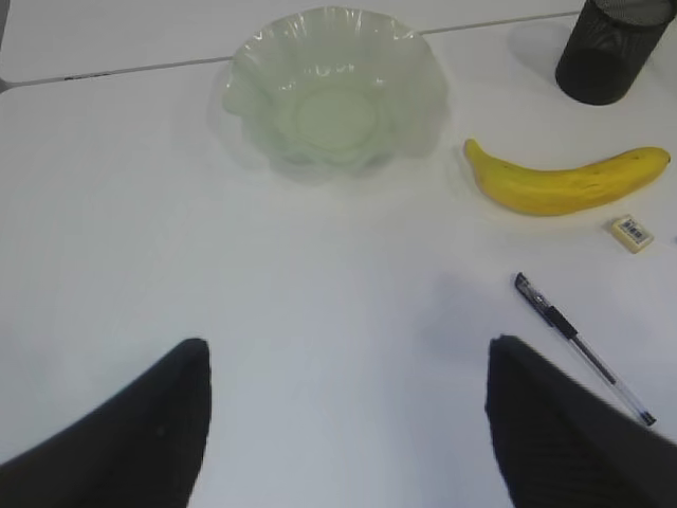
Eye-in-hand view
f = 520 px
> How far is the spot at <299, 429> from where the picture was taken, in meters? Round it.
About 0.41 meters from the camera.
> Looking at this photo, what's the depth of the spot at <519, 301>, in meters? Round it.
That's 0.46 meters.
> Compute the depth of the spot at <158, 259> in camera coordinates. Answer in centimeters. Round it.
Close to 48 centimeters.
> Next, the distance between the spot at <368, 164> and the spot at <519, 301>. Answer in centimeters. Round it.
20 centimeters or so.
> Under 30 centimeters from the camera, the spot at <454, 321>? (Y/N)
N
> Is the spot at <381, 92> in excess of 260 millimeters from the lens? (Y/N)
Y
